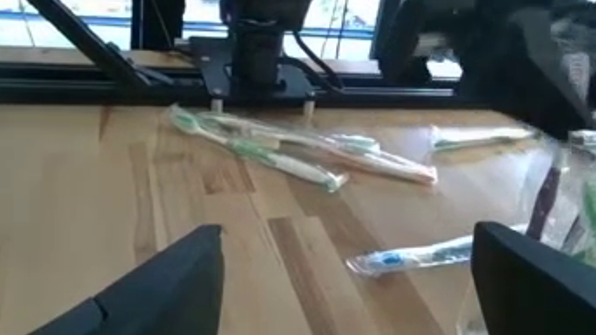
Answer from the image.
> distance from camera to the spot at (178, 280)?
Close to 80mm.
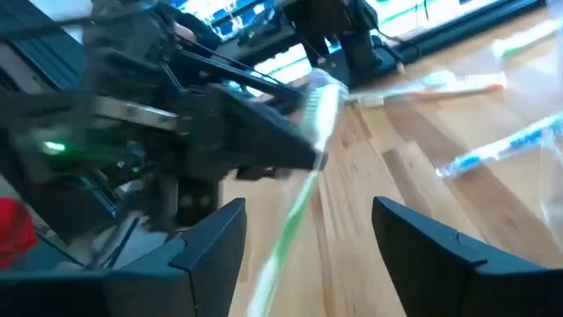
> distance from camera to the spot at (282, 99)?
Close to 572mm.
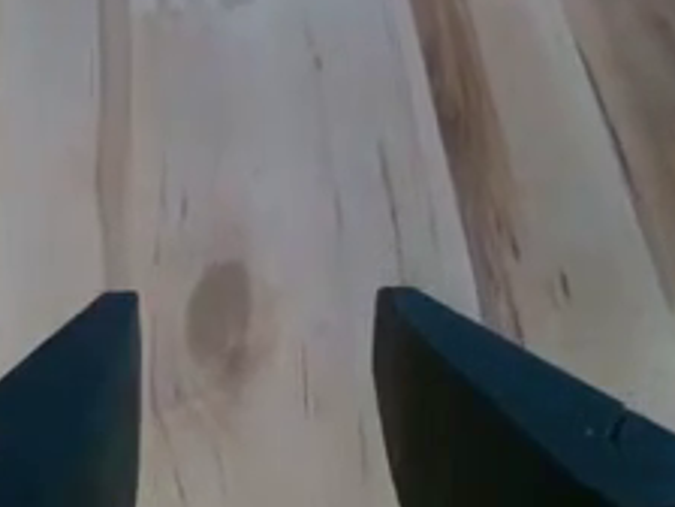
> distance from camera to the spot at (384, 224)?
Close to 262mm.
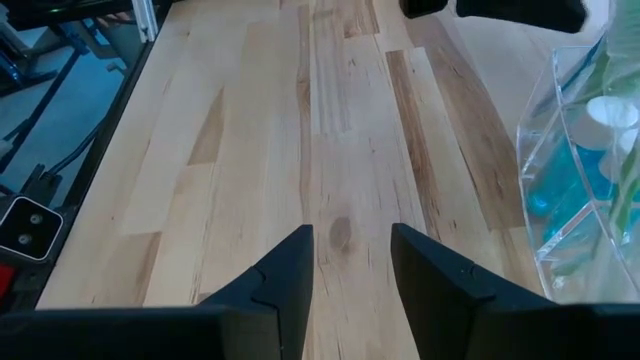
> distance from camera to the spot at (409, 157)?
Close to 280mm.
